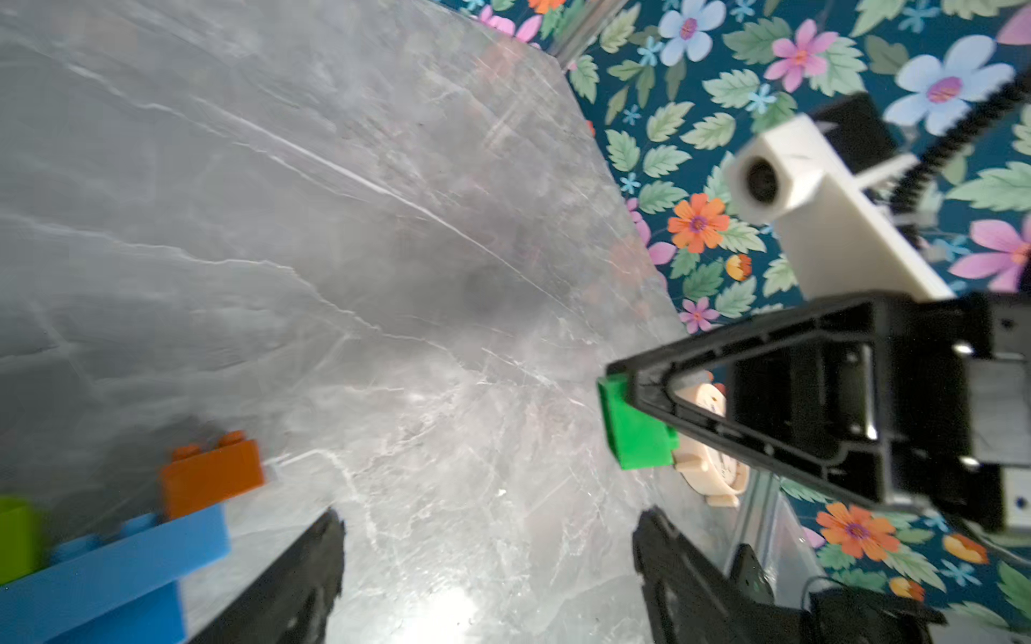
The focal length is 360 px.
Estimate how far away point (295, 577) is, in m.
0.070
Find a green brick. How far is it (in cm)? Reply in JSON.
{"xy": [642, 441], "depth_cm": 13.2}
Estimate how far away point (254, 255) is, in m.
0.211
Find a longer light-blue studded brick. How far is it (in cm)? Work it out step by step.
Position in the image: (80, 588)
Opposite edges: (100, 547), (123, 604)
Size in pixels = √((123 − 100)² + (604 − 547)²) = 61 px
Physical size ≈ 2.0 cm
Distance = focal length × physical size ÷ size in pixels = 360 × 2.0 ÷ 61 = 11.8 cm
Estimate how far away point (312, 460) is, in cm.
19.4
